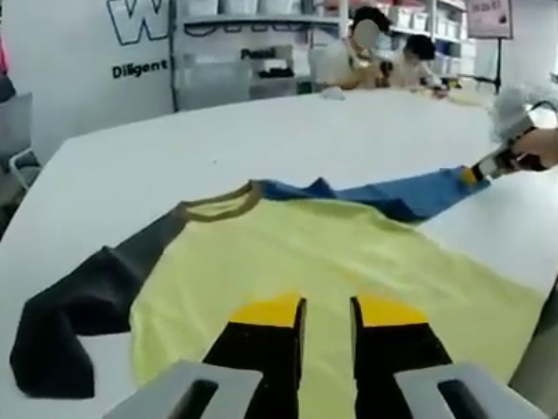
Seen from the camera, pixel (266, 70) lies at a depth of 2.48 m.
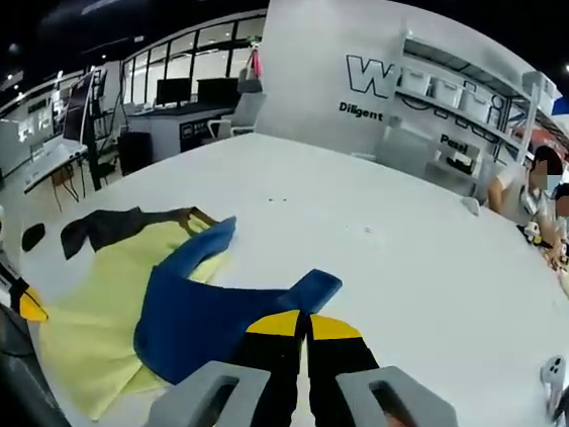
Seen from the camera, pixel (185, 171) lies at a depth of 0.60 m.
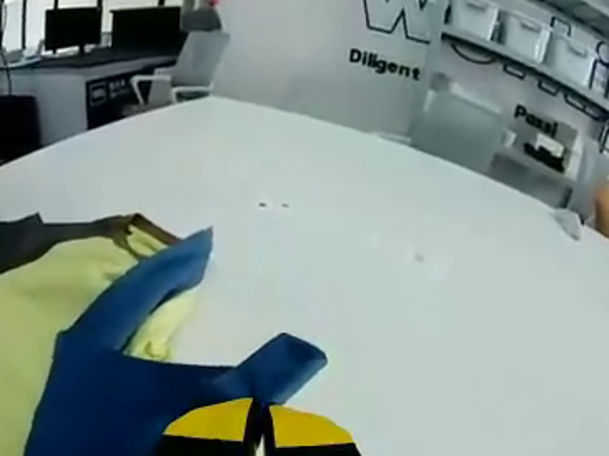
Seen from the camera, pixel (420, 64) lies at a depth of 2.27 m.
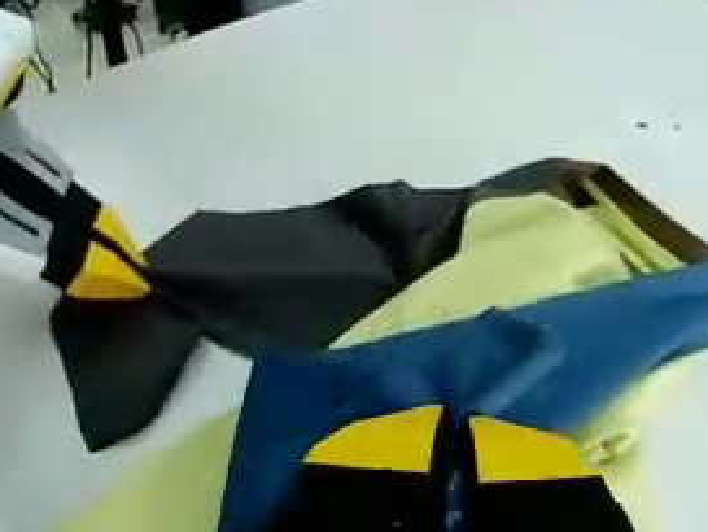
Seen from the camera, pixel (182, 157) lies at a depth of 0.41 m.
